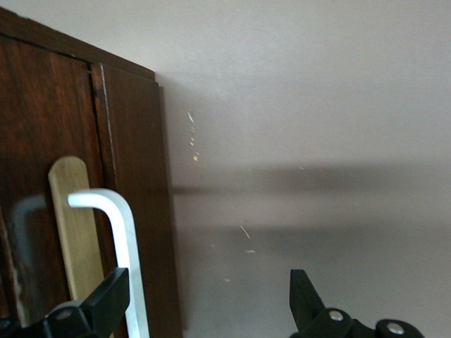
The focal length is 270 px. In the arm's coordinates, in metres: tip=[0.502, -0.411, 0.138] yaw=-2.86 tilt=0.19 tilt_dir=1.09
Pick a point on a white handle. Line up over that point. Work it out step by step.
White handle: pixel (106, 200)
Going straight down, the gripper lands at: (235, 199)
Gap right in the picture ≈ -0.058 m
Gap up in the picture ≈ 0.049 m
Picture right, in the arm's axes = (cos(yaw), sin(yaw)) = (cos(-2.86), sin(-2.86)) = (-0.961, -0.278)
Picture up, in the arm's axes = (-sin(yaw), cos(yaw)) = (0.278, -0.961)
Move = gap right × picture right + gap up × picture up = -0.058 × (-0.961, -0.278) + 0.049 × (0.278, -0.961) = (0.069, -0.031) m
New position = tip + move = (0.502, -0.411) + (0.069, -0.031) = (0.571, -0.442) m
Length of the move = √(0.069² + (-0.031)²) = 0.076 m
Already lined up (within 0.02 m)? 0.076 ≥ 0.02, so no
